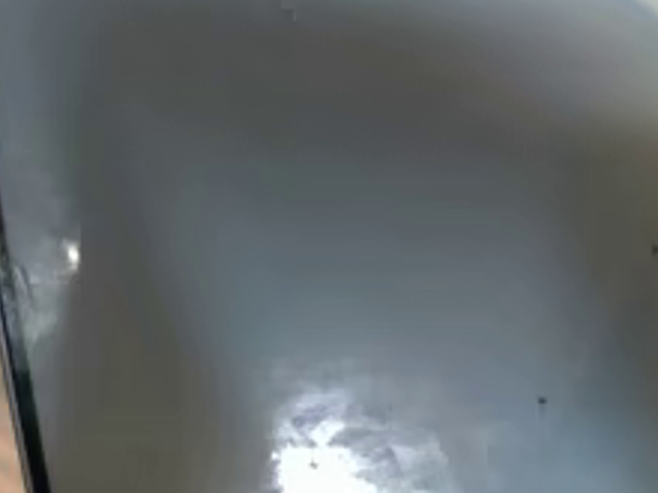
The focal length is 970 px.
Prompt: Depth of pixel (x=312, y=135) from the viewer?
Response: 2.8 inches

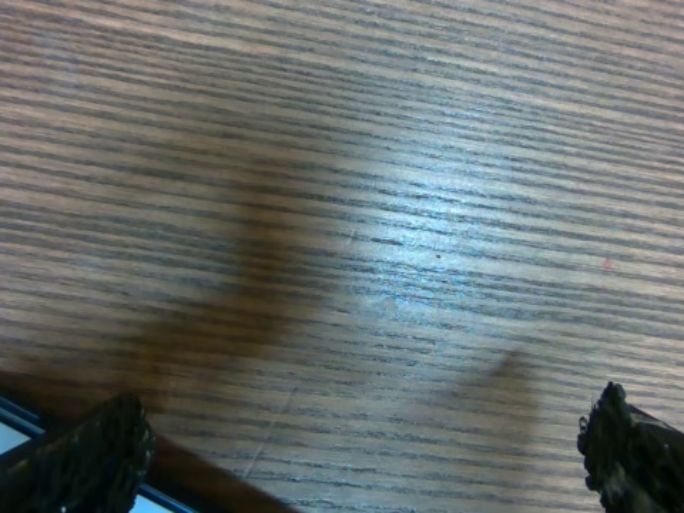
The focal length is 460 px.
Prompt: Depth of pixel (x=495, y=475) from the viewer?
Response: 4.6 inches

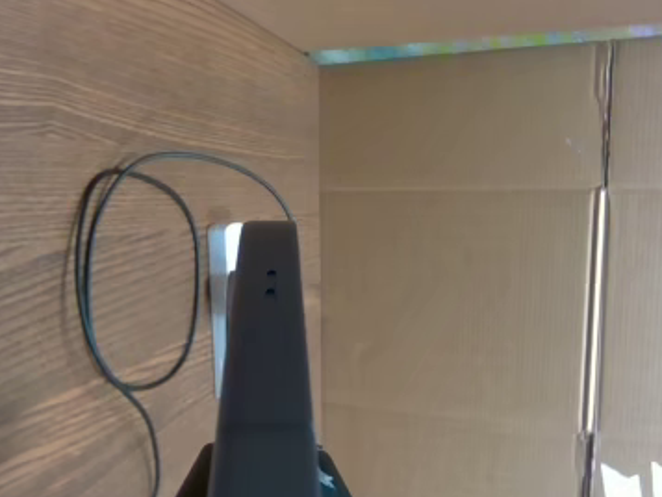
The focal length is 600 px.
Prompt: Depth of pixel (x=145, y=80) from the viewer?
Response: 21.9 inches

